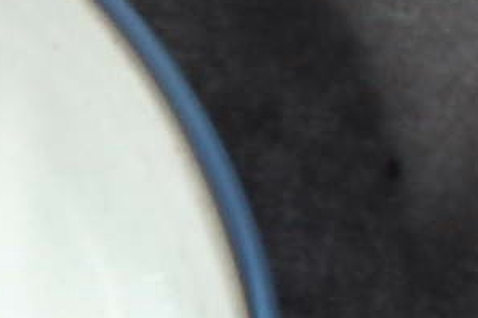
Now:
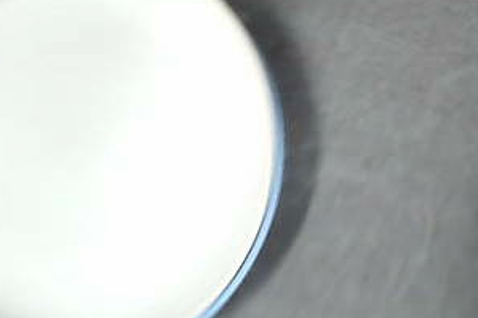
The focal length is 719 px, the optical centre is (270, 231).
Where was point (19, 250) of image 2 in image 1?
out of view
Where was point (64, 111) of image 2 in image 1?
out of view
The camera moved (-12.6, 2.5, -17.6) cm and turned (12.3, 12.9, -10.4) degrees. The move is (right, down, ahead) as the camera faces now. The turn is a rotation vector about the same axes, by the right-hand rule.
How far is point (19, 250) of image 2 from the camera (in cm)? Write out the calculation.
In image 1: out of view, so can't triangulate
Estimated depth ≈ 34.7 cm
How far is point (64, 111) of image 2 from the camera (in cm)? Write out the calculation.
In image 1: out of view, so can't triangulate
Estimated depth ≈ 35.0 cm
